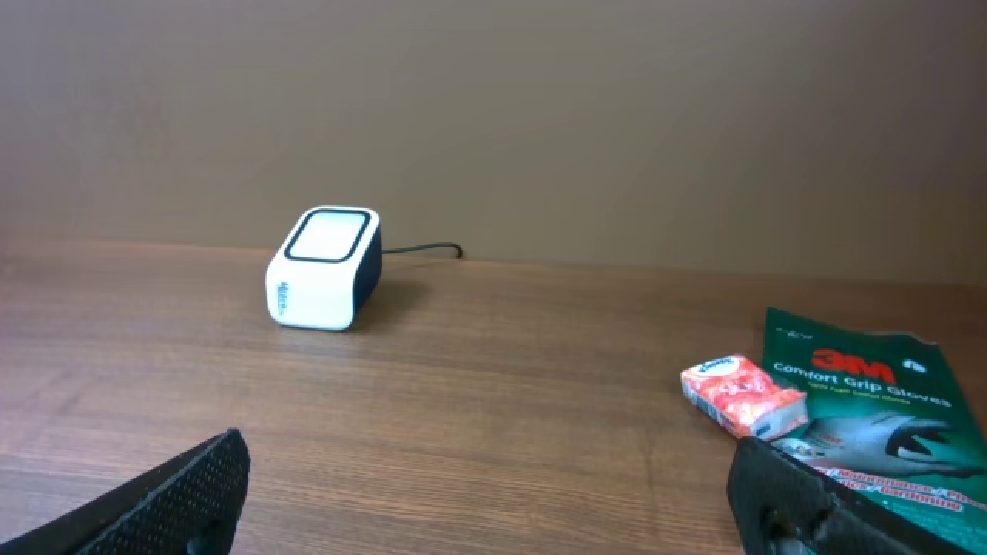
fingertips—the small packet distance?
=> About 0.310 metres.
